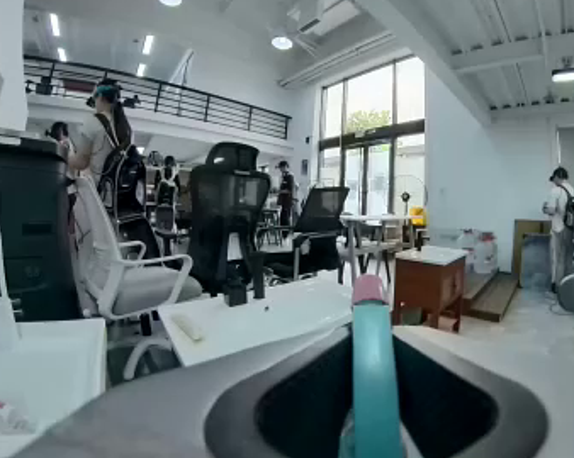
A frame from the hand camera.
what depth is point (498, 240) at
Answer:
10.6 feet
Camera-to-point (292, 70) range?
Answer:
21.2 feet
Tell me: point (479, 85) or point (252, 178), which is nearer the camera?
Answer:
point (252, 178)
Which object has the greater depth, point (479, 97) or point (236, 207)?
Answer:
point (479, 97)
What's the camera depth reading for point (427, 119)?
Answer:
13.0 feet
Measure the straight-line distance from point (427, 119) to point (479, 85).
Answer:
5.1 feet
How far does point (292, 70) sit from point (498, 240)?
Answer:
21.7 feet
